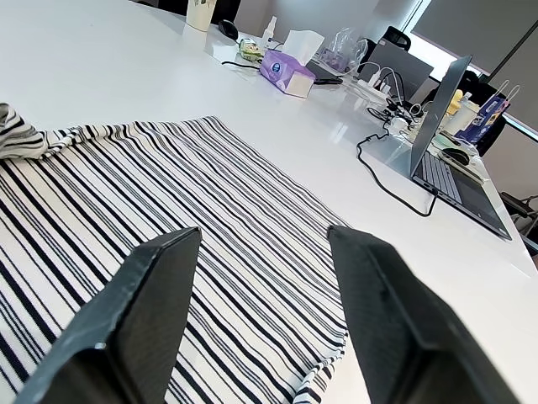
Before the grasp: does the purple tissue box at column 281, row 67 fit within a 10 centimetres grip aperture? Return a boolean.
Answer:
true
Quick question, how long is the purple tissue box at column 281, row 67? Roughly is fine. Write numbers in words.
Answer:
fifteen centimetres
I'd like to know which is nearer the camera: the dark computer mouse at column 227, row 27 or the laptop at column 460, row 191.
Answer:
the laptop
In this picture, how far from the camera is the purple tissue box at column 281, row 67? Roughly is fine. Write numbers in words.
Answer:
sixty-six centimetres
